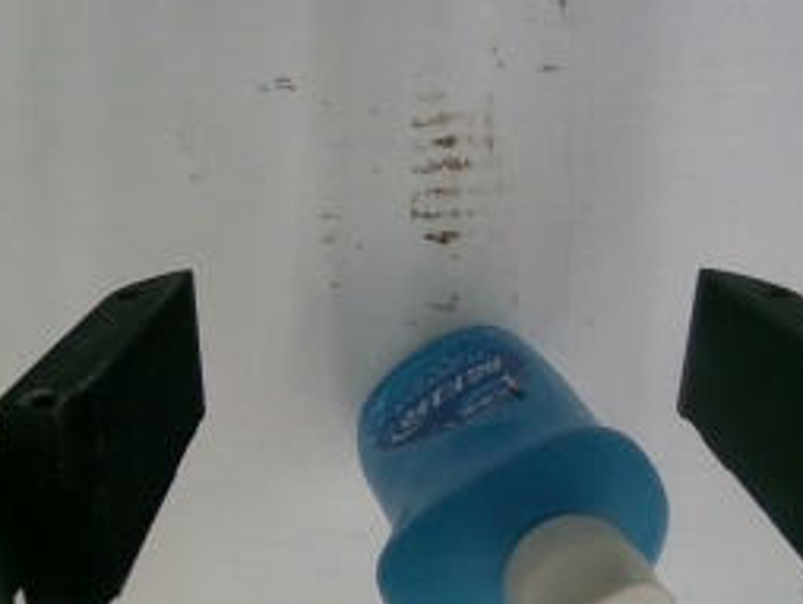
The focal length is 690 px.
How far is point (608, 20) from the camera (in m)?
0.327
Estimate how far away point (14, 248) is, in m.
0.321
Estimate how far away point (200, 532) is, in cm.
34.0
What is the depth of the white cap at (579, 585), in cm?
15.1
